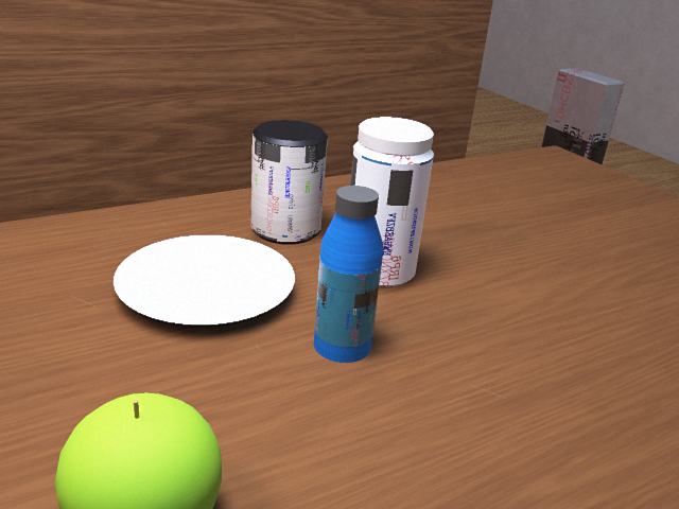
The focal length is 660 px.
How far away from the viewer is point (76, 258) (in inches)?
24.19

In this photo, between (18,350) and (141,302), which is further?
(141,302)

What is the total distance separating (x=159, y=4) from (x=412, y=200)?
49.3cm

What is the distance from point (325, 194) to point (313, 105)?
289mm

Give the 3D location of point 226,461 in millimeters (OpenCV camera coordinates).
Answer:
(-70, 128, 409)

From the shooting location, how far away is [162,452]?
317 mm

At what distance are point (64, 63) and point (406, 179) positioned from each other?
20.22 inches

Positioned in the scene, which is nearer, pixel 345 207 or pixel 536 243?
pixel 345 207

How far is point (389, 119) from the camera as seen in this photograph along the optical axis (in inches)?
23.27

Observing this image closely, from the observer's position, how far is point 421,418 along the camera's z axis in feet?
1.50

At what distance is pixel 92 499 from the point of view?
30.7cm

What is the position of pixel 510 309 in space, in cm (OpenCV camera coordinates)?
(15.5, 4.9, 59.6)

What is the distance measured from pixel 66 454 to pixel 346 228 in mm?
228

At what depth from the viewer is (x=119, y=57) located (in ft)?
2.81

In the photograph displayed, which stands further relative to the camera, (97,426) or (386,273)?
(386,273)

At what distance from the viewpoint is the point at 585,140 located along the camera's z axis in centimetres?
144.9

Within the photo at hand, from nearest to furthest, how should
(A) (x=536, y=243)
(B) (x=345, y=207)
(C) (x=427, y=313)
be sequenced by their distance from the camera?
(B) (x=345, y=207)
(C) (x=427, y=313)
(A) (x=536, y=243)

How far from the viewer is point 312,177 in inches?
25.37

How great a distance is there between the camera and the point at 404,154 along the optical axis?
1.799 feet

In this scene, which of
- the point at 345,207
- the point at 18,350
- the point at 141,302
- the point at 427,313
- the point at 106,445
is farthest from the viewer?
the point at 427,313

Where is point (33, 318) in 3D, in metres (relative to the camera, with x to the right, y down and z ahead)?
(-0.243, 0.051, 0.525)

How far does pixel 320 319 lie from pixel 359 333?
0.101 ft

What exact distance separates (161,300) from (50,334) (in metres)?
0.09
